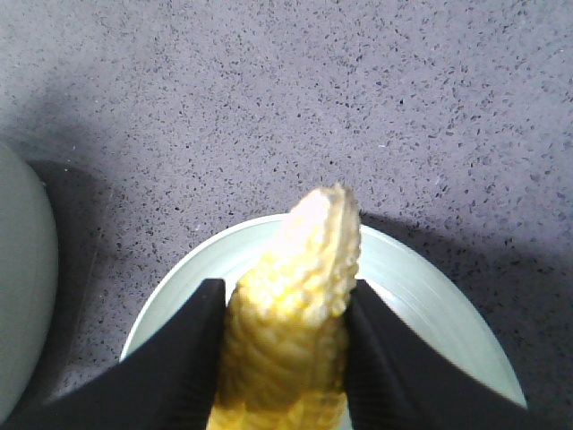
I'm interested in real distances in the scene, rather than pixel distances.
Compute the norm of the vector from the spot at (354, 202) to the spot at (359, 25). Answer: Approx. 7.1 inches
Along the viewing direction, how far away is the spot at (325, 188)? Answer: Approx. 4.5 inches
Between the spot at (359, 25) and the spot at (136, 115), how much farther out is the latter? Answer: Approx. 2.2 inches
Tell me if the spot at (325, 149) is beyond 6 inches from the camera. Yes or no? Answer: Yes
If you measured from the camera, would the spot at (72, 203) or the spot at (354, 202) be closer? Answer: The spot at (354, 202)
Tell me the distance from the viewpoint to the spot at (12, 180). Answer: Approx. 11.0 inches
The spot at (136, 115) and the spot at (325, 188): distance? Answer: Approx. 9.3 inches
